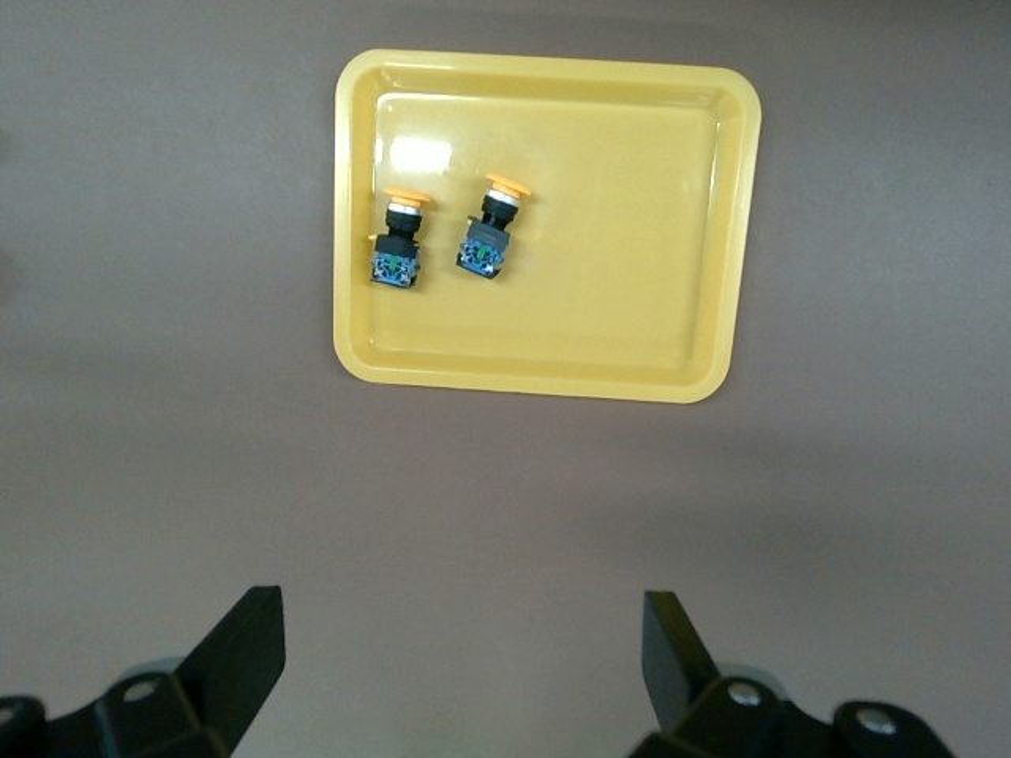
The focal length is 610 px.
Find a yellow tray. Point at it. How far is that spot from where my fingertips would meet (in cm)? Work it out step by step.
Where the fingertips would meet: pixel (469, 604), depth ≈ 16.4 cm
Yellow tray: pixel (612, 299), depth ≈ 52.8 cm
Ahead = object depth - fingertip depth = 52.8 - 16.4 = 36.4 cm
Right of the fingertips ≈ 9.9 cm
Down from the fingertips ≈ -13.1 cm
Total distance = √(ahead² + right² + down²) = √(36.4² + 9.9² + (-13.1)²) = 39.9 cm
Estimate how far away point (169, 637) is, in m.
0.607
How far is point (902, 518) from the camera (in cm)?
55.1
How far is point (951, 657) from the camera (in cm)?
57.5
